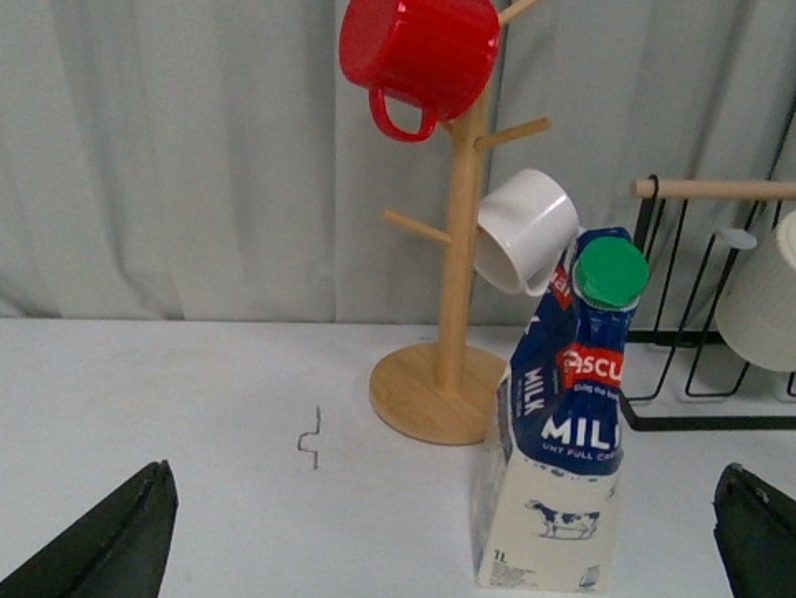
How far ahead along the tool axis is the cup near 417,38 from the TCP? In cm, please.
30.6

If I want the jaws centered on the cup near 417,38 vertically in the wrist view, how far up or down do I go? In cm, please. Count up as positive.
2.8

